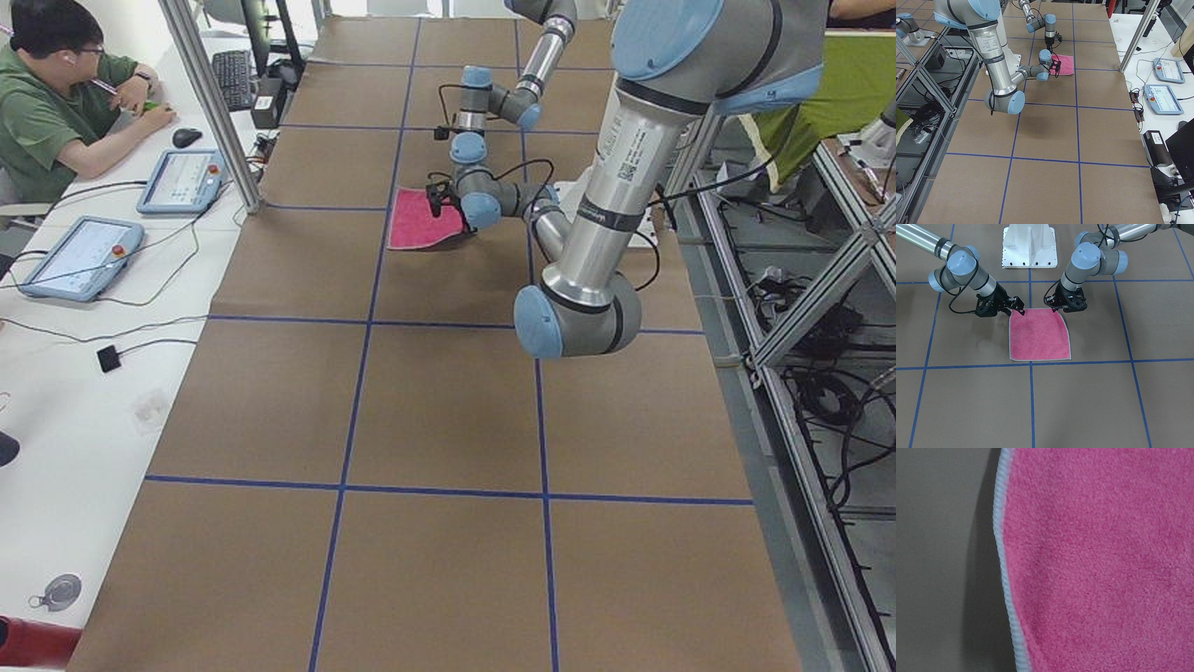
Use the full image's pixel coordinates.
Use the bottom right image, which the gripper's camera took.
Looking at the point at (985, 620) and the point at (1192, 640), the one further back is the point at (1192, 640).
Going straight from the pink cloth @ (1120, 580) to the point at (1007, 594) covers 6 centimetres.
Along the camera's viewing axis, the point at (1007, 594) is 16 centimetres out.
